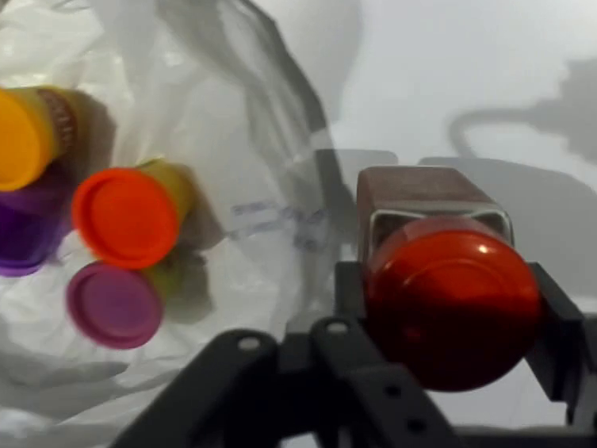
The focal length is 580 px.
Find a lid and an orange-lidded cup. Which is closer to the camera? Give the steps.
Lid: pixel (114, 305), depth ≈ 30.5 cm
Orange-lidded cup: pixel (9, 129), depth ≈ 27.4 cm
Depths: 27.4 < 30.5
Closer to the camera: orange-lidded cup
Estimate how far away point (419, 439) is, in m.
0.085
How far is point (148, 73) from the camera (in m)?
0.283
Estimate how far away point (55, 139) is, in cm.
28.8
